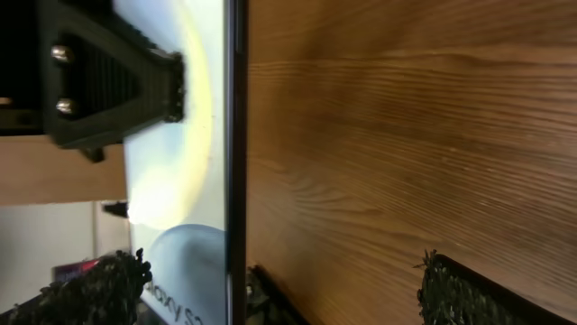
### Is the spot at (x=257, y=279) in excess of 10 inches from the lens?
Yes

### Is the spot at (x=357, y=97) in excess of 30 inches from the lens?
No

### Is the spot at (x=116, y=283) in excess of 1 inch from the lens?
Yes

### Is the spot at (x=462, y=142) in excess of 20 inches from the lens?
No

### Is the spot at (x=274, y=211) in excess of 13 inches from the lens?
Yes

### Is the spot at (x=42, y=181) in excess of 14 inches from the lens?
Yes

